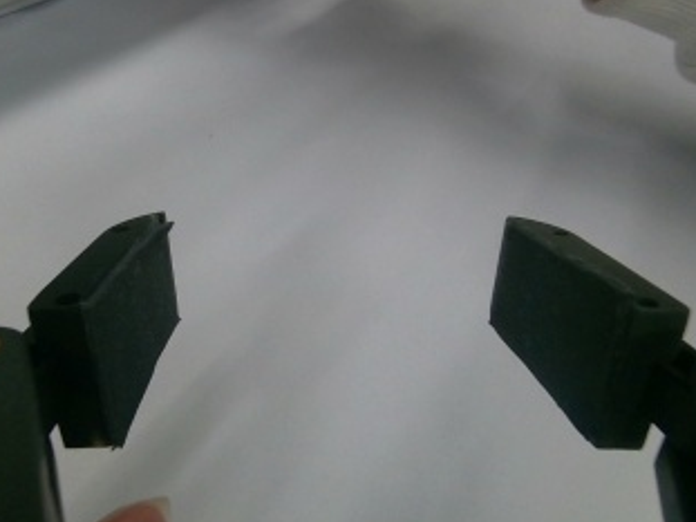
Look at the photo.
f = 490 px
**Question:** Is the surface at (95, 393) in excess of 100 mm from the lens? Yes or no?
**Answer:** no

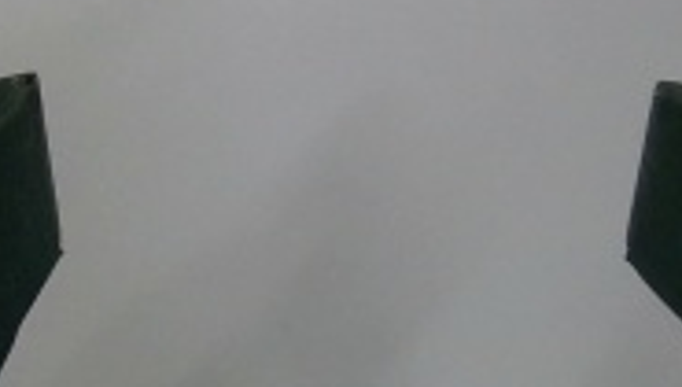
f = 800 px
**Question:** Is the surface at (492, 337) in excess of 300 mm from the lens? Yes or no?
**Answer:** no

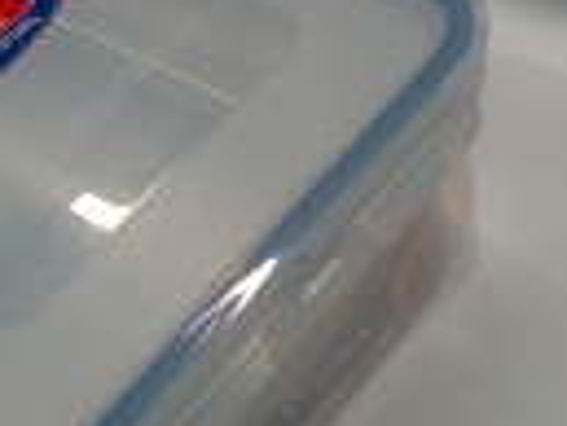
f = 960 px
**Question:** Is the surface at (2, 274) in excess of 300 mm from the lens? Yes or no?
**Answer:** no

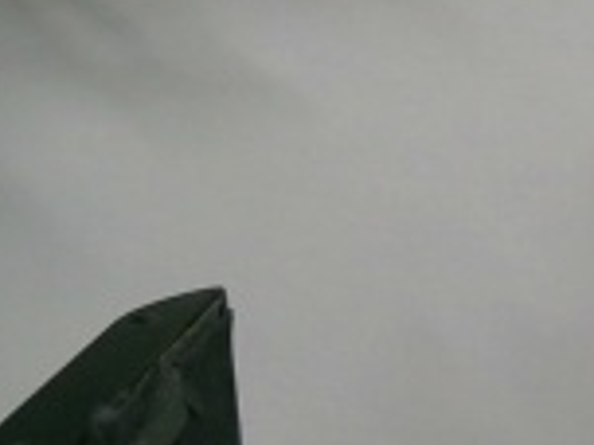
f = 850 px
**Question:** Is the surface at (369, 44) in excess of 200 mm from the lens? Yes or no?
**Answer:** yes

